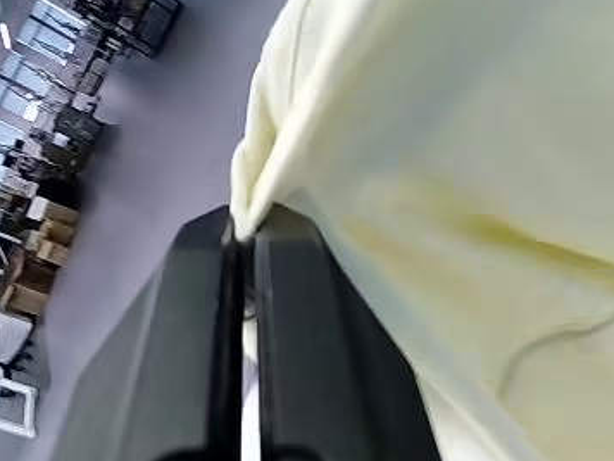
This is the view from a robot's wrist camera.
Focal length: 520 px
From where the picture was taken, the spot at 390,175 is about 0.11 m away.
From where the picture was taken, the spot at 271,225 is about 0.08 m away.
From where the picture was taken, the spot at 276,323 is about 0.06 m away.
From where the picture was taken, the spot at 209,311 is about 0.07 m away.
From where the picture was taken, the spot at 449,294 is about 0.12 m away.
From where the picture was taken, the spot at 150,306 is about 0.07 m away.
